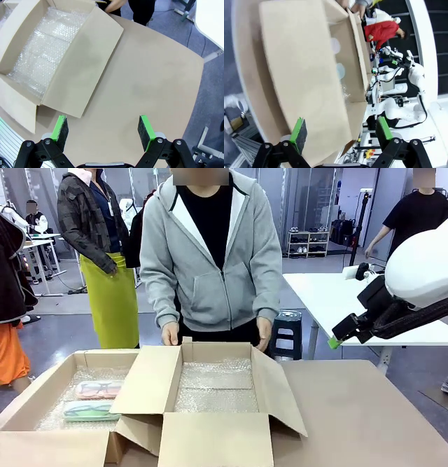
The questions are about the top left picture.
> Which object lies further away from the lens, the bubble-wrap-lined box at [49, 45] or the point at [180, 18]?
point at [180, 18]
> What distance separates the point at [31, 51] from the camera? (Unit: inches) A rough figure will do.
17
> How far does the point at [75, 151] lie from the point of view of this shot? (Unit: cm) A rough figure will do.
37
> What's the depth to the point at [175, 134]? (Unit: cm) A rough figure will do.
38
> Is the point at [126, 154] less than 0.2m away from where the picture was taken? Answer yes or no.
No
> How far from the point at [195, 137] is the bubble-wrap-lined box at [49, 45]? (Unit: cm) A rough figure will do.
168
